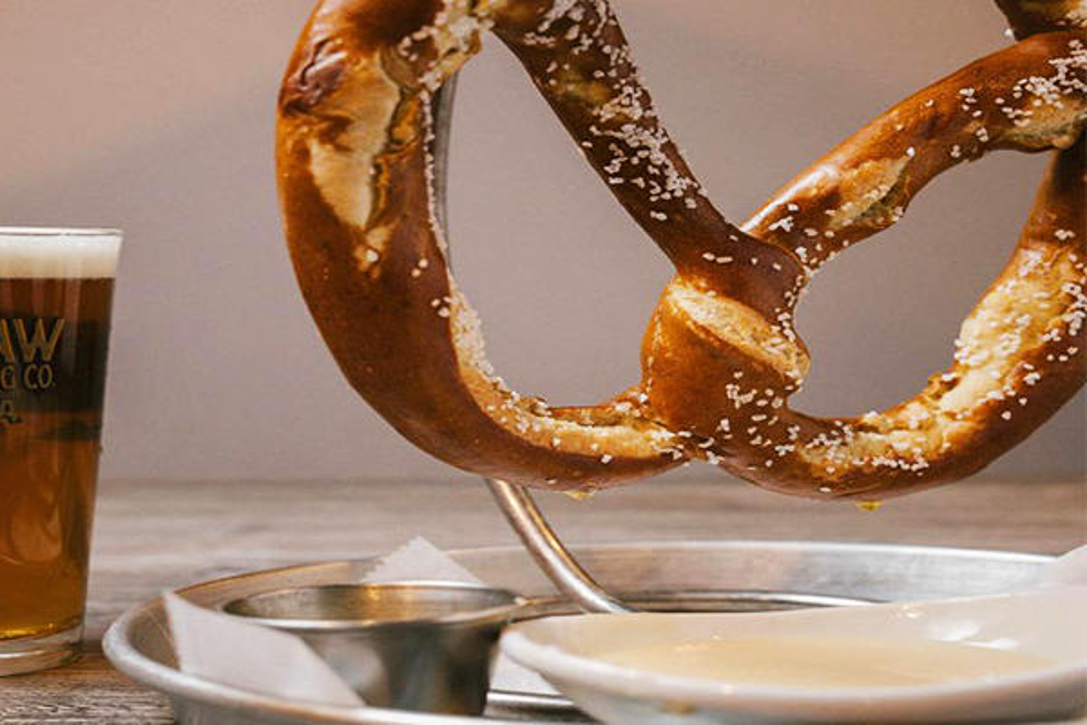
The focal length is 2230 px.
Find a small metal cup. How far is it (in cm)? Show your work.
Position in the image: (397, 637)
Endpoints: (223, 608), (491, 655)
Size in the image = √((491 - 223)² + (655 - 608)²) = 272 px
Physical size ≈ 5.8 cm
Depth = focal length × physical size / size in the image = 2230 × 5.8 / 272 = 47.6 cm
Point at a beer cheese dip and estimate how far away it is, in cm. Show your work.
Position in the image: (827, 662)
Endpoints: (602, 658), (1051, 666)
Size in the image = √((1051 - 602)² + (666 - 658)²) = 449 px
Physical size ≈ 9.8 cm
Depth = focal length × physical size / size in the image = 2230 × 9.8 / 449 = 48.7 cm
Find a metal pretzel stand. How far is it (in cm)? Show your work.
Position in the image: (502, 490)
Endpoints: (441, 87), (578, 606)
Size in the image = √((578 - 441)² + (606 - 87)²) = 537 px
Physical size ≈ 14.2 cm
Depth = focal length × physical size / size in the image = 2230 × 14.2 / 537 = 59.0 cm
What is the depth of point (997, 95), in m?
0.538
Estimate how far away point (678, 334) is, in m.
0.505
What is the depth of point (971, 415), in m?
0.550
